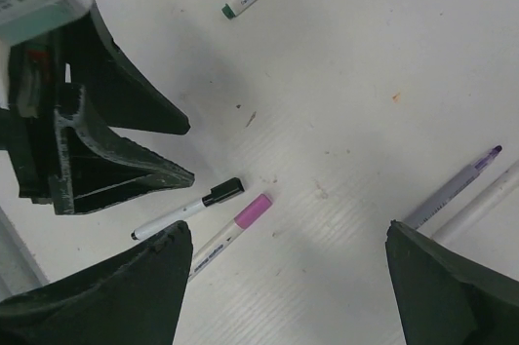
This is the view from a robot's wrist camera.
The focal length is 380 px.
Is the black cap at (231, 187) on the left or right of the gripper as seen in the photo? left
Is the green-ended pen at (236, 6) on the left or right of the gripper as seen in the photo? left
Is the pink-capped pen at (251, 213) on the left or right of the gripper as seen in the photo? left
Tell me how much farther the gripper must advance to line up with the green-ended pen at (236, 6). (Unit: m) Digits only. 0.247
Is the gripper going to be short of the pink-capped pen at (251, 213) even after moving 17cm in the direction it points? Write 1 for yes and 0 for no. 0
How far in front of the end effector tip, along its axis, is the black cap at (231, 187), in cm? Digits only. 11.0
